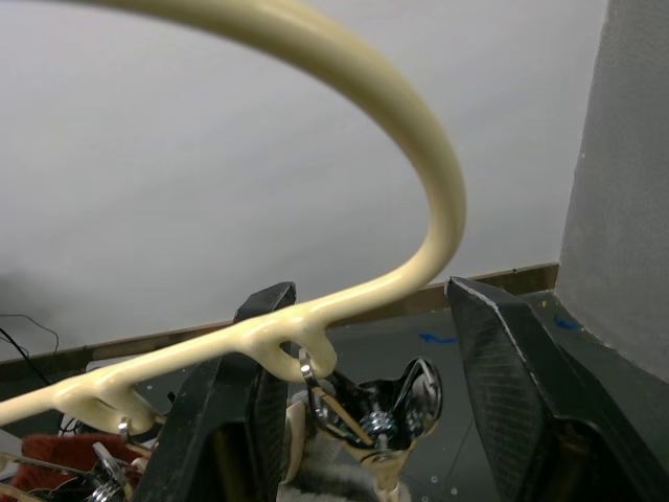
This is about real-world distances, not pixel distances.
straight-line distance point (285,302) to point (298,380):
0.017 m
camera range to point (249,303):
0.079 m
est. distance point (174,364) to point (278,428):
0.021 m
